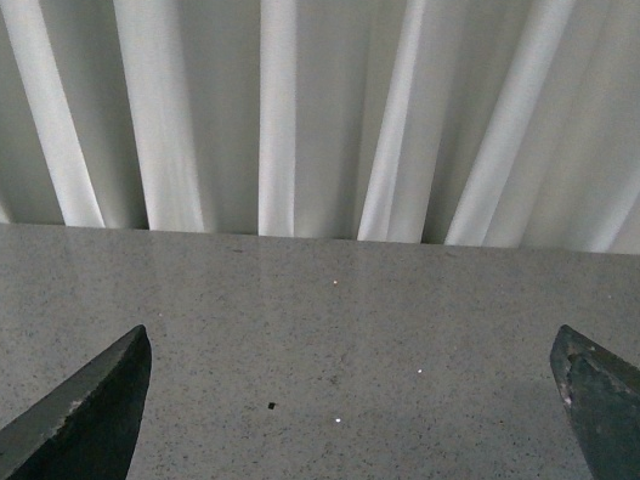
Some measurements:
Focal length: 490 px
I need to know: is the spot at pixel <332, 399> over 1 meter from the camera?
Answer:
No
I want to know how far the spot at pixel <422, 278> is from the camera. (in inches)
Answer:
It's about 23.1 inches away.
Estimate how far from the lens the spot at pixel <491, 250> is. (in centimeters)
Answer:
Roughly 64.8 centimeters.
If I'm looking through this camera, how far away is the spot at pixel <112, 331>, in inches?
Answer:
Close to 19.0 inches.
